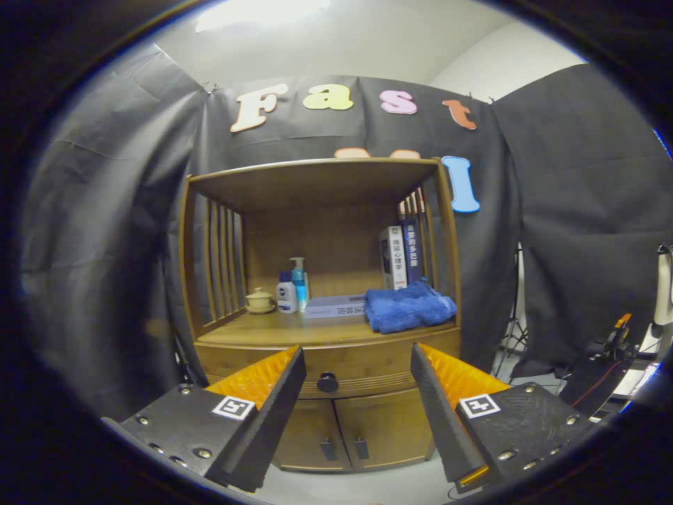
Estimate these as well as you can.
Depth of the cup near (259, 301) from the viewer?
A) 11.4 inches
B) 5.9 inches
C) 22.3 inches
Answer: C
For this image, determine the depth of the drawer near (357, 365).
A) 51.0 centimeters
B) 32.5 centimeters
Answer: B
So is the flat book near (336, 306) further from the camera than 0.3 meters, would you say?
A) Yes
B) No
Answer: A
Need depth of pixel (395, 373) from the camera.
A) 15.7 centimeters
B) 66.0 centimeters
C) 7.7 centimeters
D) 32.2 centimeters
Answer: D
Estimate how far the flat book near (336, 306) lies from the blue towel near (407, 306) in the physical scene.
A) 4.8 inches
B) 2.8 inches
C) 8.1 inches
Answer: C
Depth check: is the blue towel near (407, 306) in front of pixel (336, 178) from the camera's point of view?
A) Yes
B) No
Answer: A
